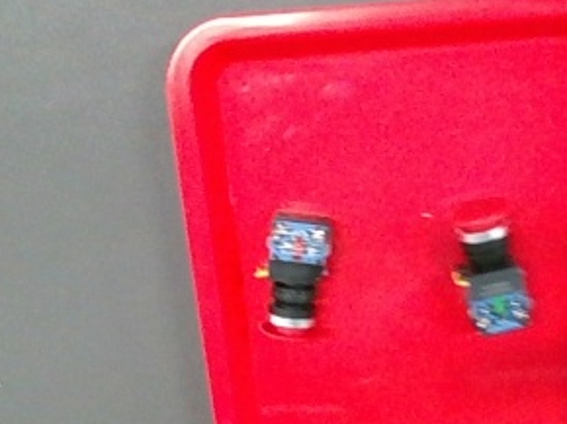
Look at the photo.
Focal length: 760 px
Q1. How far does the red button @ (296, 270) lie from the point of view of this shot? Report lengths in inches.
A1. Close to 17.8 in.

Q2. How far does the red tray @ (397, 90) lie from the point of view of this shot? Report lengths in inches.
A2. Close to 17.3 in.

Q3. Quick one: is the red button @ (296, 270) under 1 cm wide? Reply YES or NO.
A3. NO

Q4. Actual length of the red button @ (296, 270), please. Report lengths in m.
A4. About 0.070 m.

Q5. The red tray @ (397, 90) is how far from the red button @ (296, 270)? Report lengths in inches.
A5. About 4.7 in apart.

